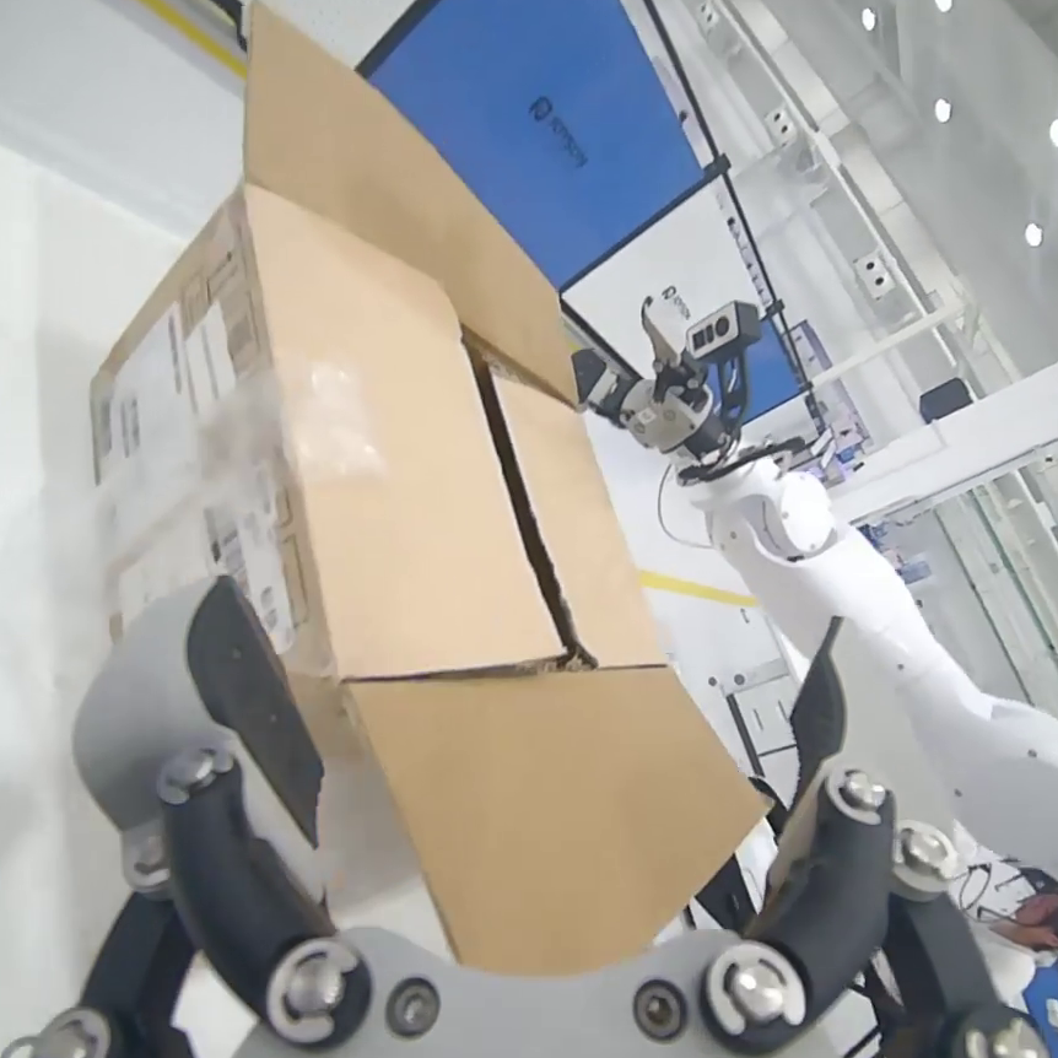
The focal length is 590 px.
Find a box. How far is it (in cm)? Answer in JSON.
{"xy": [333, 413], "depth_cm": 23.7}
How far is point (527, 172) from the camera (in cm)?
256.1
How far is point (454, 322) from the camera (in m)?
0.353
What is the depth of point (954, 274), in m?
5.819
